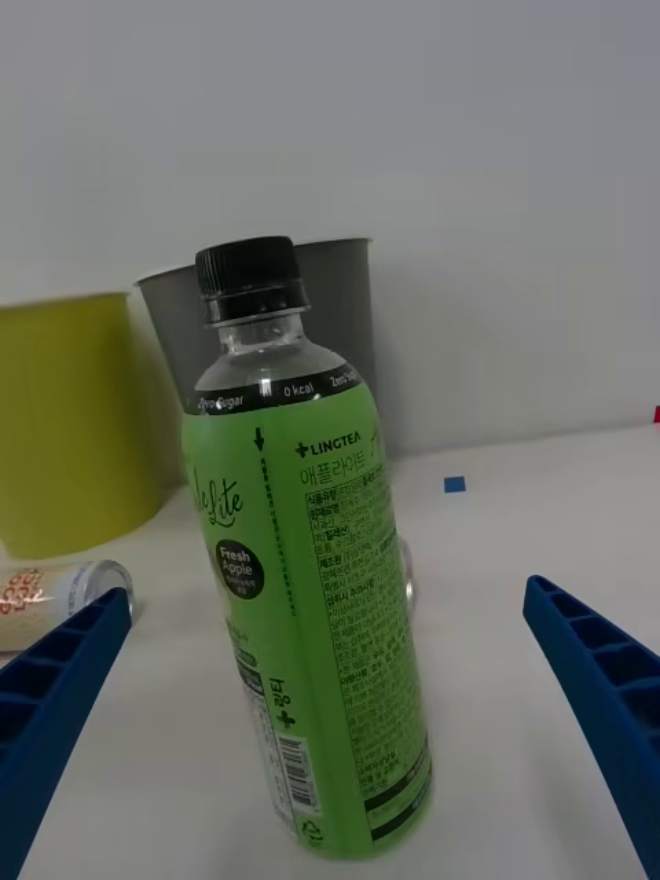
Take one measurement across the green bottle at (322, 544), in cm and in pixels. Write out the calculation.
True size: about 5.9 cm
Opposite edges: (212, 567), (397, 529)
Size in the image = sqrt((397 - 212)^2 + (567 - 529)^2) = 189 px
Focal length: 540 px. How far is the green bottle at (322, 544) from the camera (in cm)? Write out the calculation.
Distance = focal length * true size / size in the image = 540 * 5.9 / 189 = 16.9 cm
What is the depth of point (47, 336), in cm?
44.6
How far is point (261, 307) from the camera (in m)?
0.149
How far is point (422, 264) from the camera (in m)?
0.542
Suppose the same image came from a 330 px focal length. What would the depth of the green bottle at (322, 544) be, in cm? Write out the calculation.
Distance = focal length * true size / size in the image = 330 * 5.9 / 189 = 10.3 cm
